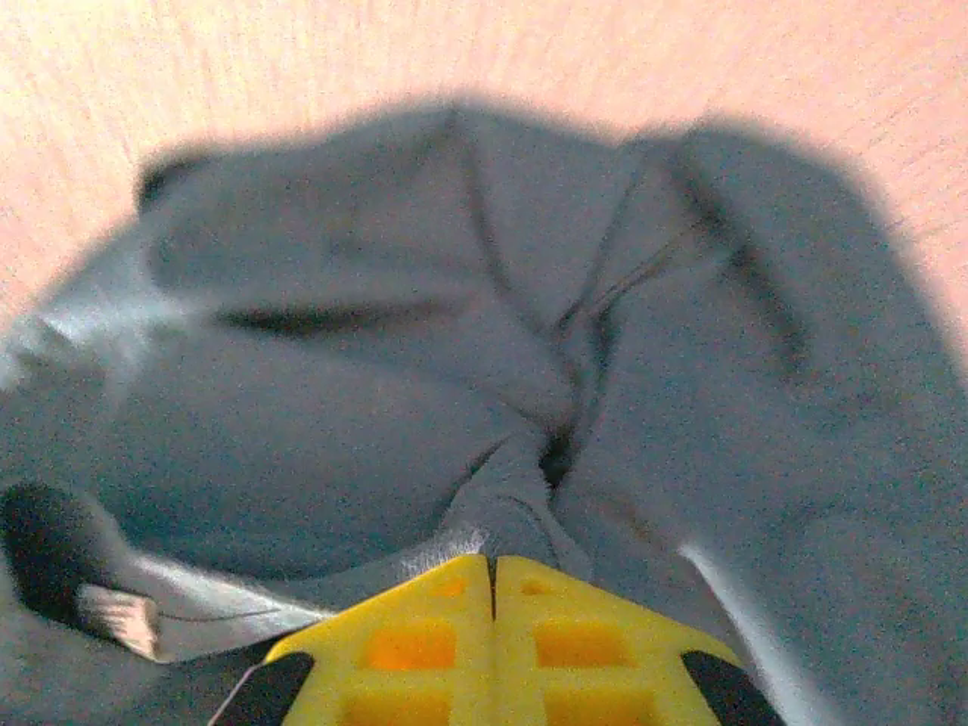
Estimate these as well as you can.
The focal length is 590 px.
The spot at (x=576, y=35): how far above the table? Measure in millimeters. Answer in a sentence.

Measured up from the table, the spot at (x=576, y=35) is at 0mm.

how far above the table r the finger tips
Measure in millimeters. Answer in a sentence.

The fingertips are 142mm off the table.

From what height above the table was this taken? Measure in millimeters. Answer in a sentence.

The camera is 240mm above the table.

